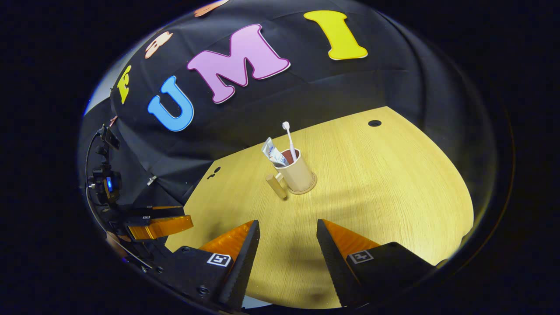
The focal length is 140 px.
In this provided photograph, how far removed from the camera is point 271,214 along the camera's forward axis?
0.343m

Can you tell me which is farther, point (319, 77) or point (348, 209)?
point (319, 77)

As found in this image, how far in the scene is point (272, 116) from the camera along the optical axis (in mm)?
596

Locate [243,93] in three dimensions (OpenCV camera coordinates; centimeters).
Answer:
(-15.4, -32.1, 50.0)

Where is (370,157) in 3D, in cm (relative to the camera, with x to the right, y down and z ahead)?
(24.3, -1.3, 32.5)

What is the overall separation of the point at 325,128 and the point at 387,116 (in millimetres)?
286

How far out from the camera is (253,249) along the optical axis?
0.338 ft

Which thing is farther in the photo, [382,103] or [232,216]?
[382,103]

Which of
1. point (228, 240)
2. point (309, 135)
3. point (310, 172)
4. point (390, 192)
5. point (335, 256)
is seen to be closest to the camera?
point (335, 256)

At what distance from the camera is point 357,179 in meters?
0.300

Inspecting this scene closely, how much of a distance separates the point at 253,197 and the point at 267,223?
0.430 ft

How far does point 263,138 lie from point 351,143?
44.1cm

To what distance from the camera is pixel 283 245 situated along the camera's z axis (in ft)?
0.825

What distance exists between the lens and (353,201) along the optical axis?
10.21 inches

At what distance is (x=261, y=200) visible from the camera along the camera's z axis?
40.6cm

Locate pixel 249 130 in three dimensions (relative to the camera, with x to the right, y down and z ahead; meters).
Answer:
(-0.158, -0.175, 0.660)

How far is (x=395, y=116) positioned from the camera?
38.9 cm

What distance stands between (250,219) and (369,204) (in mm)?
308

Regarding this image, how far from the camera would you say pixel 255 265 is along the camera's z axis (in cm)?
22.8

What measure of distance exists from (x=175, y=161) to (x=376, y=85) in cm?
133.7

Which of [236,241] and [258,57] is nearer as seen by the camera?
[236,241]

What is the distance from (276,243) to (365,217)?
197 millimetres

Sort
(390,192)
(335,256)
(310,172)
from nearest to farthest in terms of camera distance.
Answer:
(335,256)
(390,192)
(310,172)
